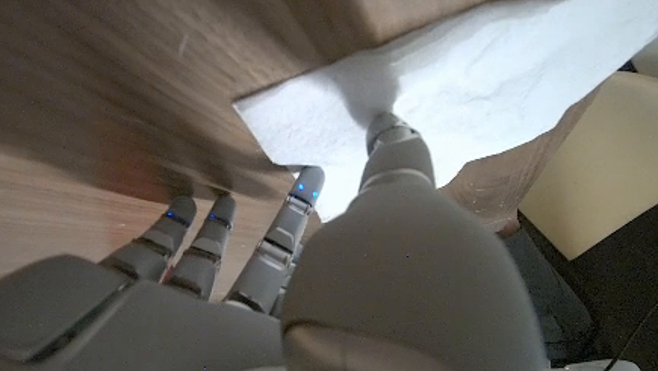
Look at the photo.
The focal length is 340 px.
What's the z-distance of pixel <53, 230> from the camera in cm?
~12.7 centimeters
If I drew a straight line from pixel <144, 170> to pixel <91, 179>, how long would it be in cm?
~1.7 centimeters
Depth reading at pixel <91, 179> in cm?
~10.6 centimeters
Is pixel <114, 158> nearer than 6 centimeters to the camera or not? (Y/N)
N
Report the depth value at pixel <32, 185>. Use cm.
~9.8 centimeters
